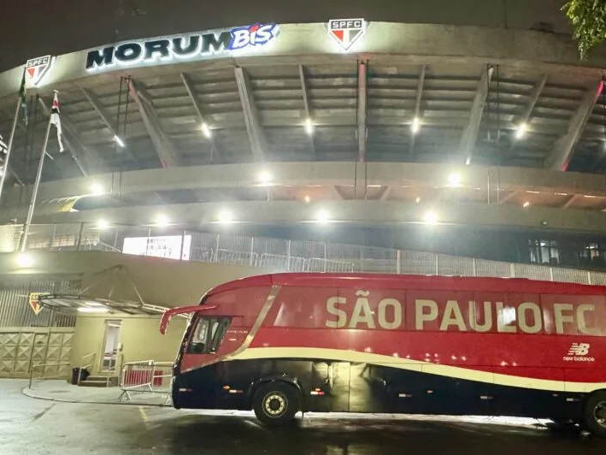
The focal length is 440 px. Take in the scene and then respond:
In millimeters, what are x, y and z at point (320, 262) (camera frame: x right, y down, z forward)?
(757, 1482, 18370)

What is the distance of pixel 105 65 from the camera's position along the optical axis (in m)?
23.3

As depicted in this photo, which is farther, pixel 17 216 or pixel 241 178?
pixel 17 216

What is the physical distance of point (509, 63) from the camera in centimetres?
2018

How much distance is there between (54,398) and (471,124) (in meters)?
21.8

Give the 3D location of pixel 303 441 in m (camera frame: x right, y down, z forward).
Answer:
(0.04, 3.88, 7.99)

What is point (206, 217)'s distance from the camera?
24.4 meters

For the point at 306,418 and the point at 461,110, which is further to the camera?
the point at 461,110

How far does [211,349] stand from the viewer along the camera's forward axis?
32.5 feet

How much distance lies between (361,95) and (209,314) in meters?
15.8

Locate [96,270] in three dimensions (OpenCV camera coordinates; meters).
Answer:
(-8.11, 1.71, 18.24)

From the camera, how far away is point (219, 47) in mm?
21548

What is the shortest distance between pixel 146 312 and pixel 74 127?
16.4 m

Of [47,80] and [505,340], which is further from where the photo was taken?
[47,80]

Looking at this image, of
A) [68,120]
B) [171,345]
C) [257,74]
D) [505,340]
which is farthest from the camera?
[68,120]

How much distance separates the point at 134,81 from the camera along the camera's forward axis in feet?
78.3

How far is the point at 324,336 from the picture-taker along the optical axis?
957 cm

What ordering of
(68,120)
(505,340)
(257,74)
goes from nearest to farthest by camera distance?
1. (505,340)
2. (257,74)
3. (68,120)

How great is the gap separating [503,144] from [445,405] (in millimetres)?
20857

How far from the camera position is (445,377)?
9.20 m

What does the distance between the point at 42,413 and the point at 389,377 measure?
7957 mm

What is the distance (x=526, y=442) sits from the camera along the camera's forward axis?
8.24 m

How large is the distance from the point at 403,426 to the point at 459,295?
3.24 metres
